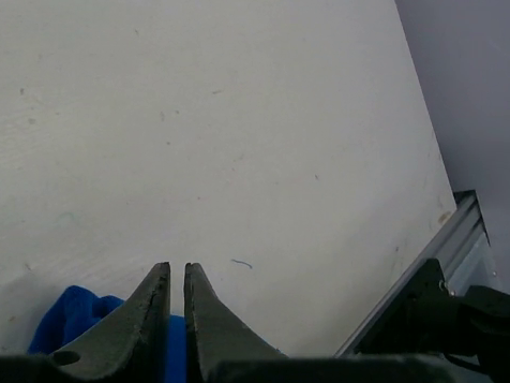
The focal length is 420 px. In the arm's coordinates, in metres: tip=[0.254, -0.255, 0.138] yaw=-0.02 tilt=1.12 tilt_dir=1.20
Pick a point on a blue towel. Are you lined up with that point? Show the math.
Blue towel: at (79, 308)
Where the gripper would land, going straight down: (58, 267)
Error right in the image ≈ 0.006 m
Error up in the image ≈ -0.022 m
Image right, in the arm's axes = (cos(yaw), sin(yaw)) = (cos(-0.02), sin(-0.02)) = (1.000, -0.020)
Image up, in the arm's axes = (-sin(yaw), cos(yaw)) = (0.020, 1.000)
Move = error right × image right + error up × image up = 0.006 × (1.000, -0.020) + (-0.022) × (0.020, 1.000) = (0.006, -0.022) m
New position = tip + move = (0.254, -0.255) + (0.006, -0.022) = (0.260, -0.277) m
Length of the move = √(0.006² + (-0.022)²) = 0.023 m
Lined up (within 0.02 m)? 0.023 ≥ 0.02, so no
